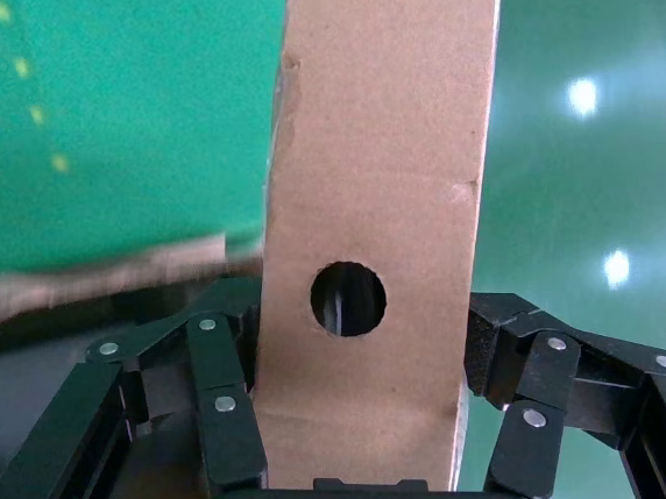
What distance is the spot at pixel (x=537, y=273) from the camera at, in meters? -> 0.779 meters
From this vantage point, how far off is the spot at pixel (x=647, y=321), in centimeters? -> 87.9 centimeters
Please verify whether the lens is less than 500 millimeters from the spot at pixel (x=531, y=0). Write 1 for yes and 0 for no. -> 0
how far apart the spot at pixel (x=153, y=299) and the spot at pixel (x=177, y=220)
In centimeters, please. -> 9.0 centimeters
